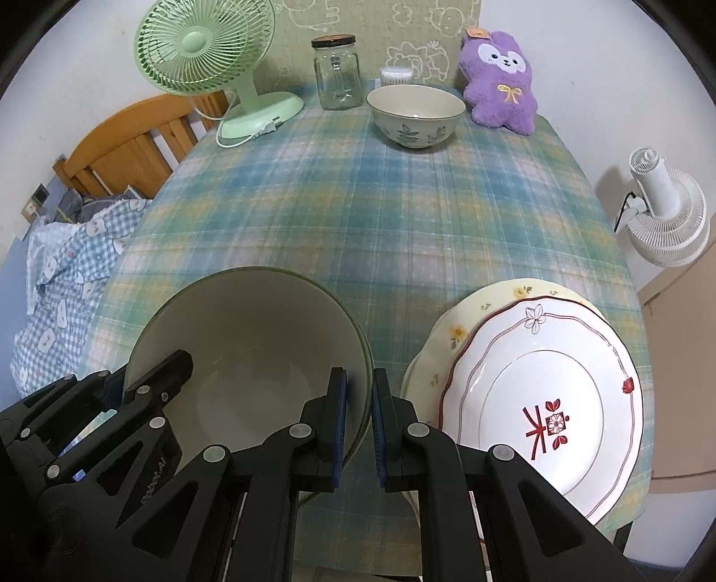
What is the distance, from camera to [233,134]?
1.260 ft

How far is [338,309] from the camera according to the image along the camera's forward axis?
0.407 ft

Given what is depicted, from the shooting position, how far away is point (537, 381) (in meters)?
0.163

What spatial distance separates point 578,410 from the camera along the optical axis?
0.480ft

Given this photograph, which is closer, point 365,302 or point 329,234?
point 365,302

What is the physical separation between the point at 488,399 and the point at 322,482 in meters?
0.138

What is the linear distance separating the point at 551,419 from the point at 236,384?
0.710 ft

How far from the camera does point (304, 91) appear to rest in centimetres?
44.5

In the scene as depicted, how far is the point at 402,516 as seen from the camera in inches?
6.10

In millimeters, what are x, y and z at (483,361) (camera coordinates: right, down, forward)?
(79, 33, 156)

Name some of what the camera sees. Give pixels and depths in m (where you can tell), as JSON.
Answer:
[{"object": "smaller leaf-patterned bowl", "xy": [417, 113]}, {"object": "yellow flowered plate", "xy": [462, 331], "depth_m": 0.167}]

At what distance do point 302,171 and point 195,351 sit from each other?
267mm

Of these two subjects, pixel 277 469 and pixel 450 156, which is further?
pixel 450 156

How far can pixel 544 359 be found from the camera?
0.548 ft

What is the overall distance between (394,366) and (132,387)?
17.6cm

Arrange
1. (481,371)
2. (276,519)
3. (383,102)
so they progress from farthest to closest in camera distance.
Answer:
1. (383,102)
2. (481,371)
3. (276,519)

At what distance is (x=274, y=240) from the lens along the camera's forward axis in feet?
0.882

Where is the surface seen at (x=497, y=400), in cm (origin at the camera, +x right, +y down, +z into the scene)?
(9.6, 6.3, 16.1)
